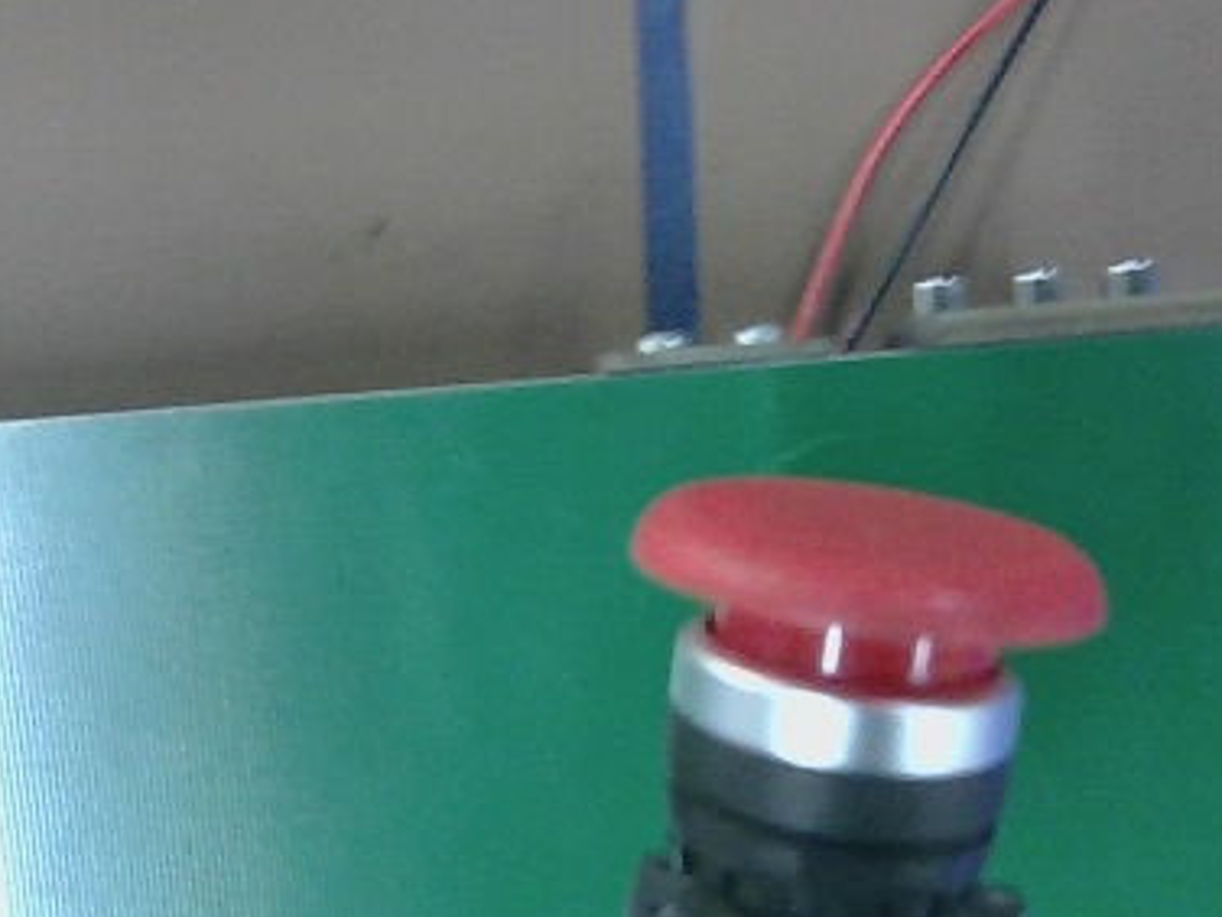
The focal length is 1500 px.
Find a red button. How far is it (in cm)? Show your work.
Location: (859, 590)
Edges: (635, 543), (1088, 633)
Apparent span = √((1088 − 635)² + (633 − 543)²) = 462 px
Real span ≈ 4.3 cm
Depth = focal length × real span ÷ apparent span = 1500 × 4.3 ÷ 462 = 14.0 cm
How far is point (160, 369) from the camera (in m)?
0.29
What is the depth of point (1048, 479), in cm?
21.9
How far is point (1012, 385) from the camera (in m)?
0.22
